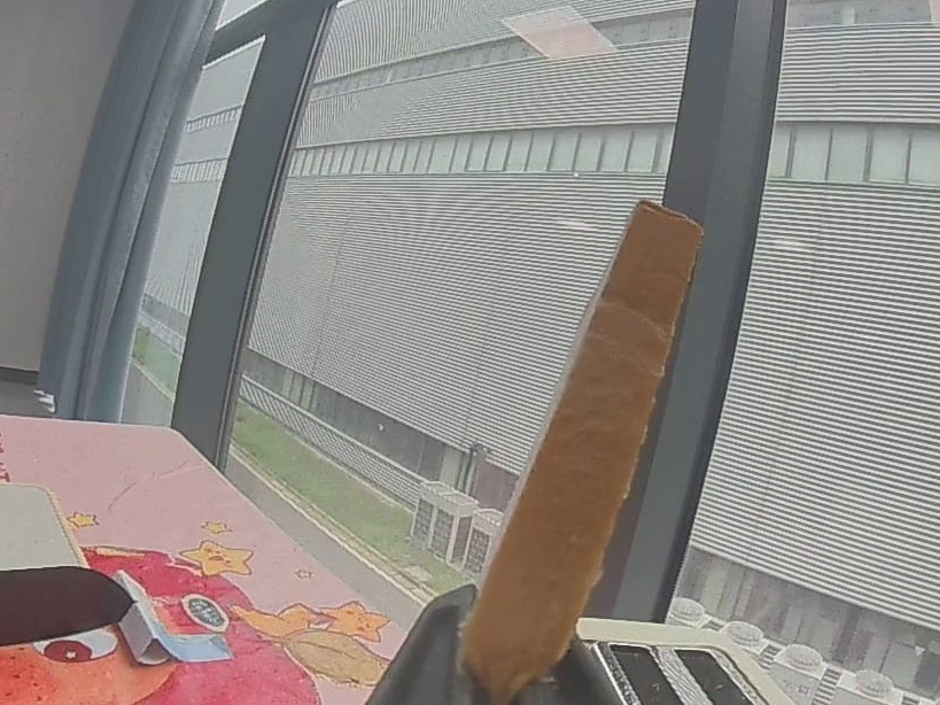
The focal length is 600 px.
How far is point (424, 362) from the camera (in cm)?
115.4
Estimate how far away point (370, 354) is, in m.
1.277
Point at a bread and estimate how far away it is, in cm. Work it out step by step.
Location: (587, 456)
Opposite edges: (538, 443), (633, 481)
Apparent size = sqrt((633 - 538)^2 + (481 - 443)^2) = 102 px
Physical size ≈ 1.3 cm
Distance = focal length * physical size / apparent size = 600 * 1.3 / 102 = 7.6 cm
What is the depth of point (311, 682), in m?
0.433
